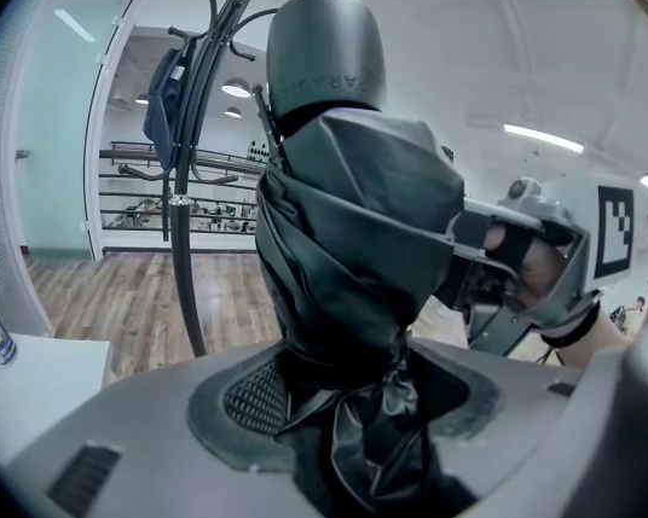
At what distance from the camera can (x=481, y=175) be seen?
332.4 centimetres

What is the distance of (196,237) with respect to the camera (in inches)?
75.20

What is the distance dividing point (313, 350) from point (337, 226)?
0.064m

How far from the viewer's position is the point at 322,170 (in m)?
0.069

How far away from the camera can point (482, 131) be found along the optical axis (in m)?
2.486

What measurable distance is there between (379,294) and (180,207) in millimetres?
484

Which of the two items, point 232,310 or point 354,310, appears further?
point 232,310

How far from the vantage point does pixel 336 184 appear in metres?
0.069

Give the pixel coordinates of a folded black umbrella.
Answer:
(356,239)

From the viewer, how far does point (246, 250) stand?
2137 millimetres

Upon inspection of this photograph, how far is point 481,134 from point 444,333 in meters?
4.299

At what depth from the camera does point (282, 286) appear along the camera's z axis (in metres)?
0.088

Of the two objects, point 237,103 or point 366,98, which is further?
point 237,103

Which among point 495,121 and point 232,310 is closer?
point 232,310

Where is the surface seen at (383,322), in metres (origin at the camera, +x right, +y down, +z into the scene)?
(0.027, 0.030, 0.080)

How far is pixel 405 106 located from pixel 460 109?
168.2 cm

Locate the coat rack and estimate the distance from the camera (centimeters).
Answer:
[184, 179], 34.7 centimeters

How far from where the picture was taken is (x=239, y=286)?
1.619 m

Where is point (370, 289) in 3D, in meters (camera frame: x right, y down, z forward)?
(0.020, 0.013, 0.076)
